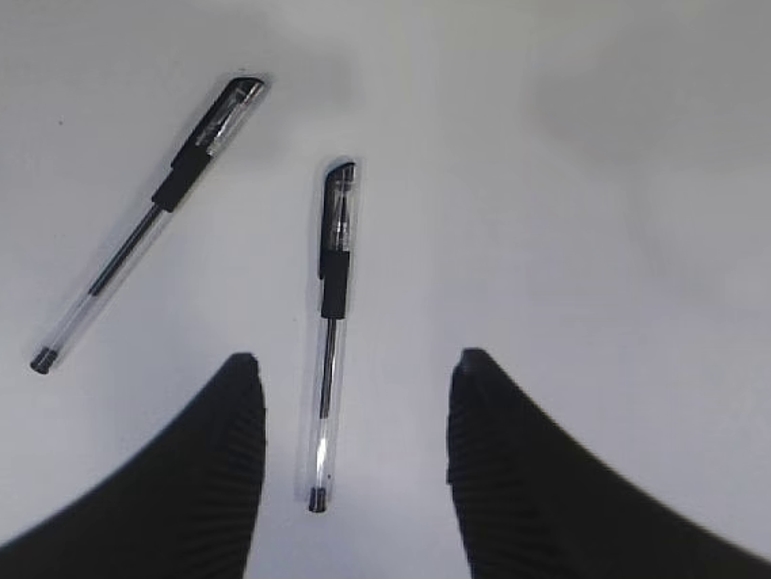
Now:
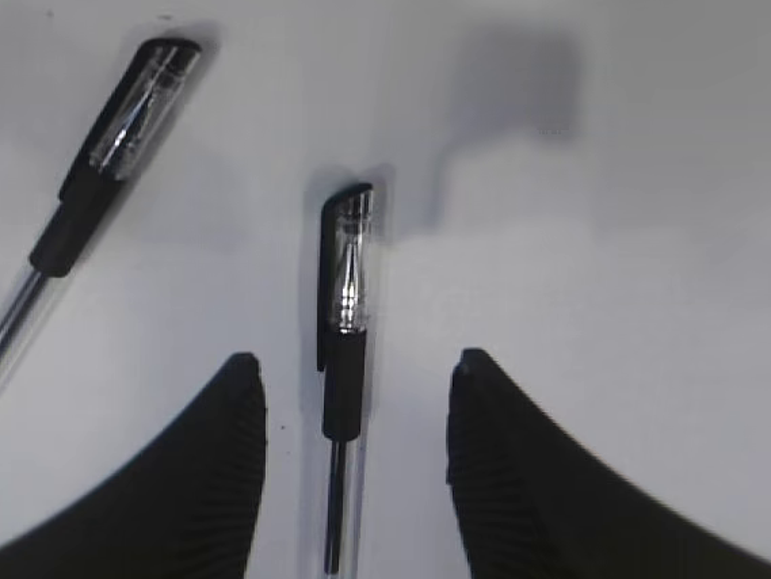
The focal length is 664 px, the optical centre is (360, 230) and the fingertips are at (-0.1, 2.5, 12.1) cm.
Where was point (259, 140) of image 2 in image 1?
[292, 136]
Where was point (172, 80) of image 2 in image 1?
[248, 101]
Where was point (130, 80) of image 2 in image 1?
[222, 99]
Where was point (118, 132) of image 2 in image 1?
[216, 129]
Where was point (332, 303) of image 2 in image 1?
[330, 233]
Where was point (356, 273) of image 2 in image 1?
[345, 216]
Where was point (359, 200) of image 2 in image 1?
[348, 172]
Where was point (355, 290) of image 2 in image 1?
[345, 225]
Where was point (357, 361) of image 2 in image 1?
[344, 270]
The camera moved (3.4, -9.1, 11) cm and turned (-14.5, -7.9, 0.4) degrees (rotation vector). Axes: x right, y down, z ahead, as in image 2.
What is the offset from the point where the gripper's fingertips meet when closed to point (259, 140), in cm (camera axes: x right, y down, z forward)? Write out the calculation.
Same point in image 1: (292, 136)
Lens distortion: small
Without the rotation = (292, 136) rotated by (14.5, 7.9, -0.4) degrees = (381, -45)
Parallax in y = -45 − 140 = -185 px
Pixels from centre = -45 − 230 = -275 px
Depth = (focal length × move down − pixels from centre × move ahead) ÷ parallax = (664 × (-9.1) − (-275) × 11) ÷ (-185) = (-6042.4 − (-3025)) ÷ (-185) = -3017.4 ÷ (-185) = 16.3 cm
Right of the camera = (x − centre x) × depth ÷ focal length = (259 − 360) × 16.3 ÷ 664 = -2.5 cm
Down from the camera = (y − centre y) × depth ÷ focal length = (140 − 230) × 16.3 ÷ 664 = -2.2 cm
From the fingertips = (right, down, depth) − fingertips = (-2.5, -2.2, 16.3) − (-0.1, 2.5, 12.1) = (-2.4, -4.7, 4.2) cm
Between the fingers? no
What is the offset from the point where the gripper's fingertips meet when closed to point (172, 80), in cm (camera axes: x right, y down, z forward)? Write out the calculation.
Same point in image 1: (248, 101)
Lens distortion: small
Without the rotation = (248, 101) rotated by (14.5, 7.9, -0.4) degrees = (334, -83)
Parallax in y = -83 − 80 = -163 px
Pixels from centre = -83 − 230 = -313 px
Depth = (focal length × move down − pixels from centre × move ahead) ÷ parallax = (664 × (-9.1) − (-313) × 11) ÷ (-163) = (-6042.4 − (-3443)) ÷ (-163) = -2599.4 ÷ (-163) = 15.9 cm
Right of the camera = (x − centre x) × depth ÷ focal length = (172 − 360) × 15.9 ÷ 664 = -4.5 cm
Down from the camera = (y − centre y) × depth ÷ focal length = (80 − 230) × 15.9 ÷ 664 = -3.6 cm
From the fingertips = (right, down, depth) − fingertips = (-4.5, -3.6, 15.9) − (-0.1, 2.5, 12.1) = (-4.4, -6.1, 3.8) cm
Between the fingers? no
